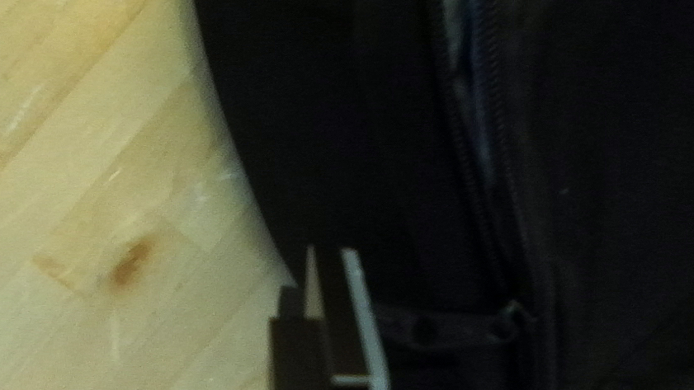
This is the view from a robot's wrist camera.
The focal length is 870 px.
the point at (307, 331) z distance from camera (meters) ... 0.147
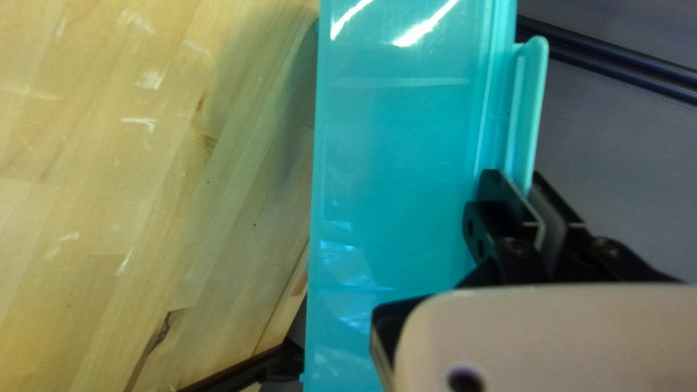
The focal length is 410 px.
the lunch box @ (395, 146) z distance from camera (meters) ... 0.168
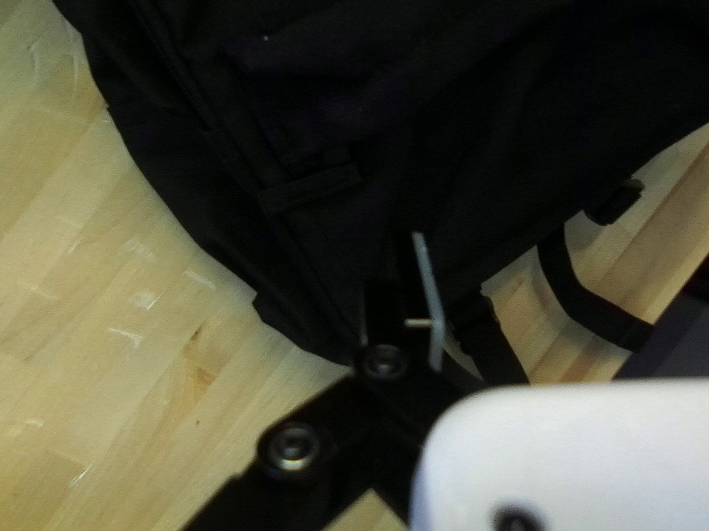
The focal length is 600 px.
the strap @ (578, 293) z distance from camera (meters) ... 0.411
